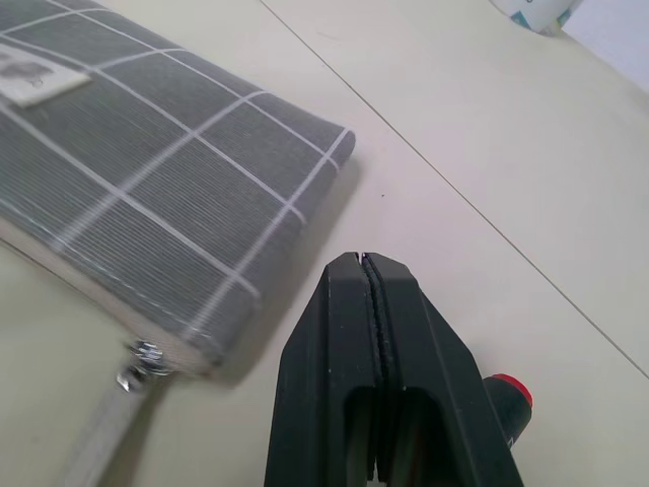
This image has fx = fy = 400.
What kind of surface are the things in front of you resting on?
A pale, cream-coloured tabletop
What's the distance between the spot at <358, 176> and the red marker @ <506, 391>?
11.0 cm
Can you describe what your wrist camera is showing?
My black gripper fingers are over a pale tabletop, with a grey checked fabric pouch to the left, a dark cylindrical object with a red end partly hidden behind the fingers, and part of a white item at the top edge.
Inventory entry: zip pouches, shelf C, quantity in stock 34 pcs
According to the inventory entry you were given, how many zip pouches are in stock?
34 pcs
